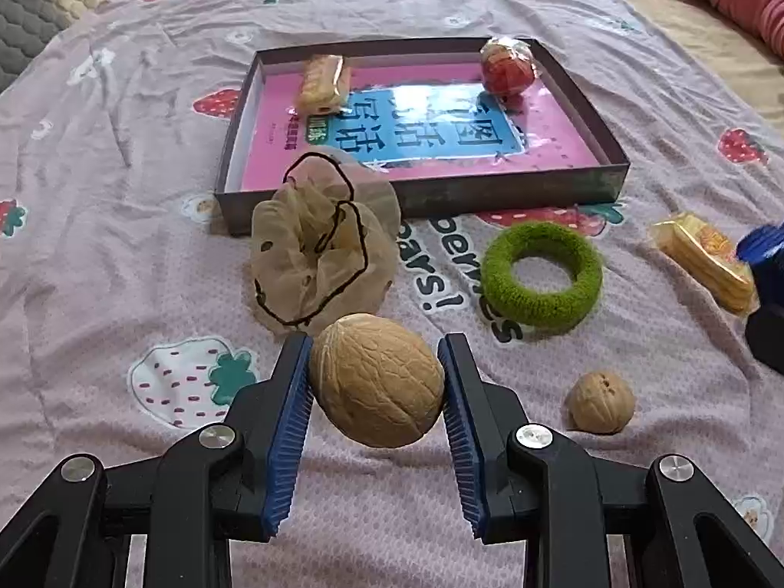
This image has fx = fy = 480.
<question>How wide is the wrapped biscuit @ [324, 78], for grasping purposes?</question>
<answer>around 0.045 metres</answer>
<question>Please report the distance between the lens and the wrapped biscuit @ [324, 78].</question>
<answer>around 0.419 metres</answer>
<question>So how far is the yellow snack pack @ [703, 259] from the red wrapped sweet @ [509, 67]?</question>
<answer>around 0.240 metres</answer>
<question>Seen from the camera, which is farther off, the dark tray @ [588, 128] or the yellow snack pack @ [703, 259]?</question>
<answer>the dark tray</answer>
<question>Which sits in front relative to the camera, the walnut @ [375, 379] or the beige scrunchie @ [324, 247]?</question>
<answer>the walnut</answer>
